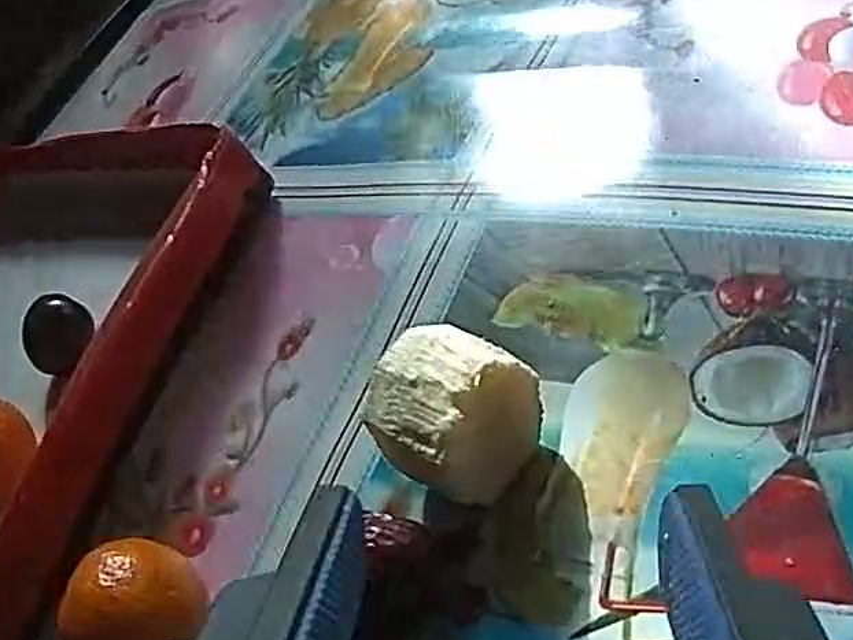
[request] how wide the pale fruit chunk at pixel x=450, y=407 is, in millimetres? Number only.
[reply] 35
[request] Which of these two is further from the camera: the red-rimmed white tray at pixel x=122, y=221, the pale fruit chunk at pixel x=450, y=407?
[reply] red-rimmed white tray
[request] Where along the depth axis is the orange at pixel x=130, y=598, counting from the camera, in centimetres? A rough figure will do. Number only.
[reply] 15
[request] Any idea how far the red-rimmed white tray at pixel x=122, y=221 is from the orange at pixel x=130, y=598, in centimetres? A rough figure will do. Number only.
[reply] 17
